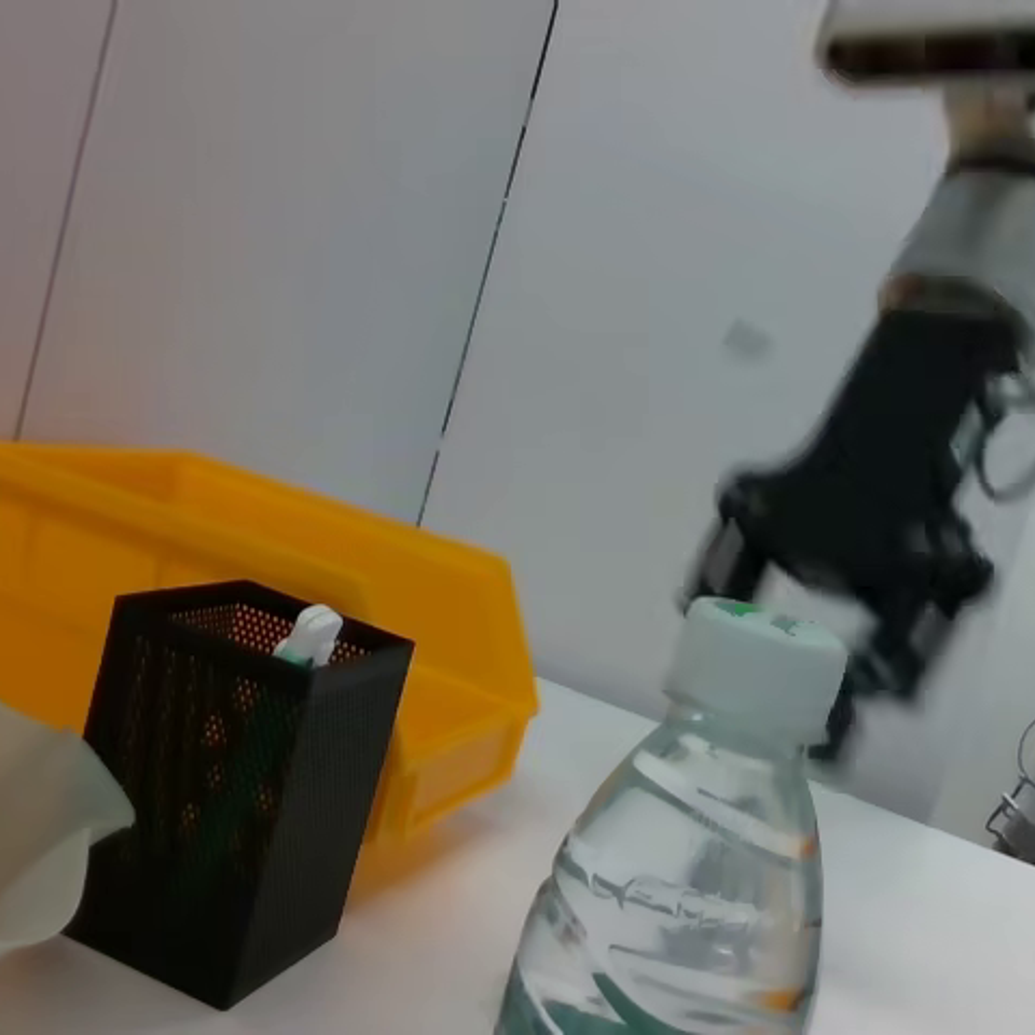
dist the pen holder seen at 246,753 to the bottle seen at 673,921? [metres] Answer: 0.195
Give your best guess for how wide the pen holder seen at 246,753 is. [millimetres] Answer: 89
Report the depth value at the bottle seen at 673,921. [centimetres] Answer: 23.5
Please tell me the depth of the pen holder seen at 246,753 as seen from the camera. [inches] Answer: 15.5
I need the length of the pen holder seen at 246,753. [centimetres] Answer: 13.3
